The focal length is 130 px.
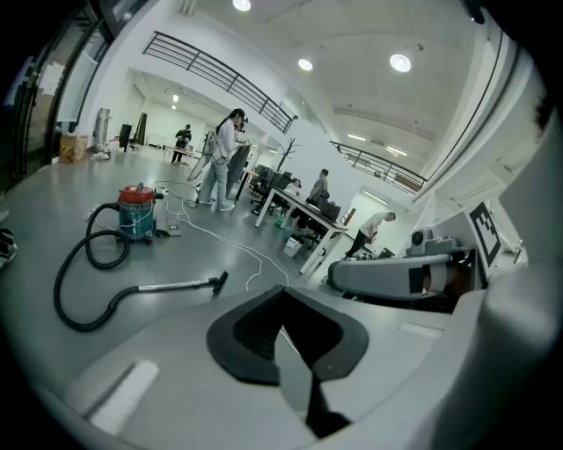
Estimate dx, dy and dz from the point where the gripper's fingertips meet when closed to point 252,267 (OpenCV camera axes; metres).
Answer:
(-0.309, 0.419, 1.221)

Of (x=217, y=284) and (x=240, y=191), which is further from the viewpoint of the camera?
(x=240, y=191)

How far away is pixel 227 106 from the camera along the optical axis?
3.454 meters

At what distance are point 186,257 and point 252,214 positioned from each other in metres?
1.807

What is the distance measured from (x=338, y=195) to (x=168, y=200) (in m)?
4.247

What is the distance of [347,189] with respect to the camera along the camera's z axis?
3825 mm

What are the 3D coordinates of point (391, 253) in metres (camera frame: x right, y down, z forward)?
(4.995, 1.396, 4.865)

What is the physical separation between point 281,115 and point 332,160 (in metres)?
3.264

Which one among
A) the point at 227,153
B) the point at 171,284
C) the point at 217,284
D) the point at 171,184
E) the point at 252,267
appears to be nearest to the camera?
the point at 171,284

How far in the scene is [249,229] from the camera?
208.0 centimetres

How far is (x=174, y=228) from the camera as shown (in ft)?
3.961

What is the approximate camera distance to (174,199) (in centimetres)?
168.3

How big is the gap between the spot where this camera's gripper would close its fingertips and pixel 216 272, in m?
1.164

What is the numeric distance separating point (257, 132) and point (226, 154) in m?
4.512

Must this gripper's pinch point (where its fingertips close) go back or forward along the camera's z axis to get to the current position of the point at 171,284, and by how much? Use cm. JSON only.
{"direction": "forward", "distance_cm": 59.6}

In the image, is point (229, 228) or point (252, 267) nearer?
point (252, 267)

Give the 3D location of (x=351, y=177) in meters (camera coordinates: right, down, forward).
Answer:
(2.212, -1.432, 3.752)

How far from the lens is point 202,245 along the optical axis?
4.088 ft

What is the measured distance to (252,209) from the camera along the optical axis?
2.932 meters

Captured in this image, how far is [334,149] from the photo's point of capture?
3990 mm

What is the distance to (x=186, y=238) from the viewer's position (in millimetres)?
1198

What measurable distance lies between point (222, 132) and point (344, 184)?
364.5 centimetres

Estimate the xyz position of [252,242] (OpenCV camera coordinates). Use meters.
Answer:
(-0.384, 0.270, 1.793)

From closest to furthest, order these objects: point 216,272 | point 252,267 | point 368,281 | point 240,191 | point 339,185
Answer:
1. point 368,281
2. point 216,272
3. point 252,267
4. point 240,191
5. point 339,185

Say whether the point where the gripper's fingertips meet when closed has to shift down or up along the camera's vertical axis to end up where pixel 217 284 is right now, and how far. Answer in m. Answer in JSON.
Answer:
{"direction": "down", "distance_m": 0.420}

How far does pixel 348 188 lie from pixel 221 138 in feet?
12.114

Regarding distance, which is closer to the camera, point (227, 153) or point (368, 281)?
point (368, 281)
